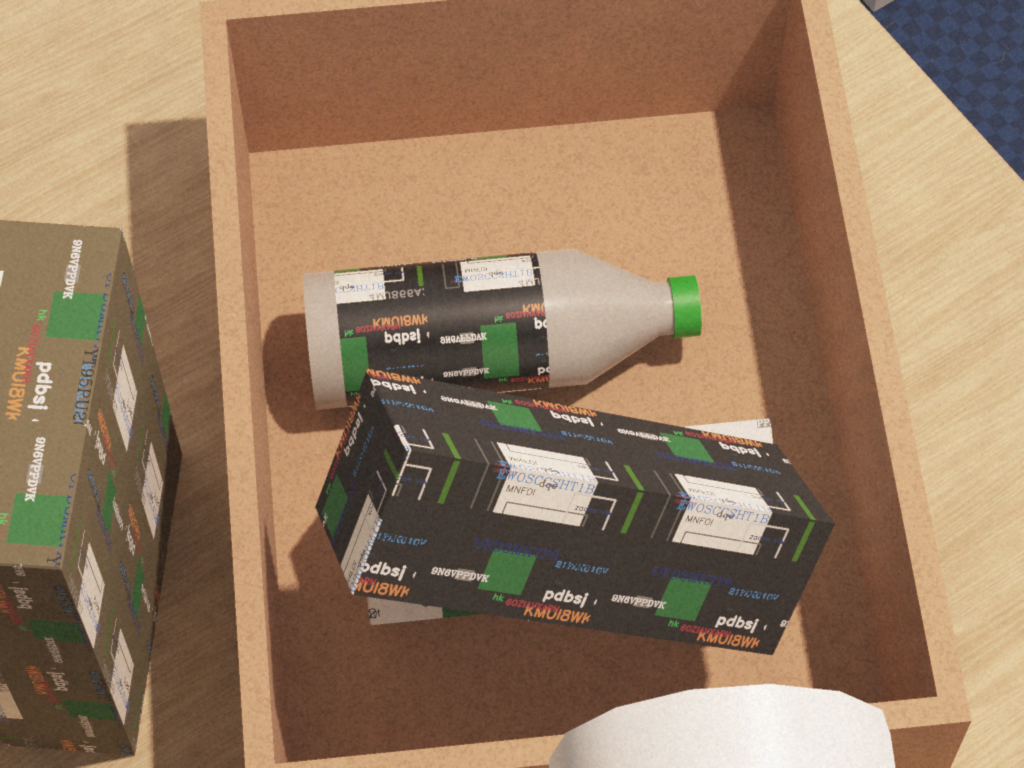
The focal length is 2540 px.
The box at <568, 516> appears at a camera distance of 1015 mm.
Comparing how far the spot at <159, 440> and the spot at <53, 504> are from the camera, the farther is the spot at <159, 440>.
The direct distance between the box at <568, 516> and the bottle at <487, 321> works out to 206 mm.
